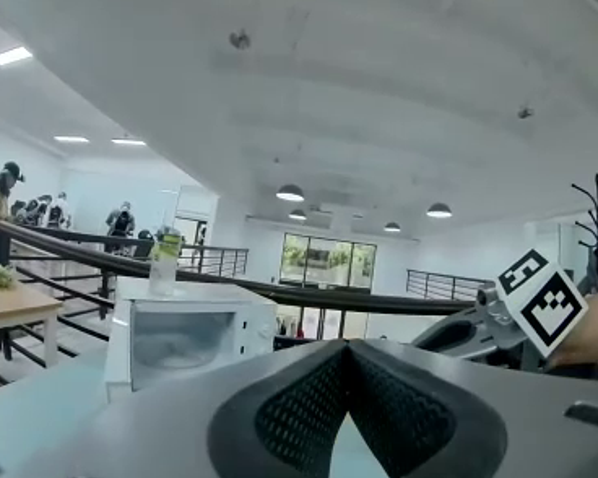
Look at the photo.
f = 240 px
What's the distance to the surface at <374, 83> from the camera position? 2.9 m
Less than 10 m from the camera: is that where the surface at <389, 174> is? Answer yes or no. yes
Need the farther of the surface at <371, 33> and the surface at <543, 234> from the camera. the surface at <543, 234>
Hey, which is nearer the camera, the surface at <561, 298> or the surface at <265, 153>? the surface at <561, 298>
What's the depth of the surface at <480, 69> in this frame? 2.1 m
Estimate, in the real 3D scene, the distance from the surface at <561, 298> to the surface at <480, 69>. 3.4 m
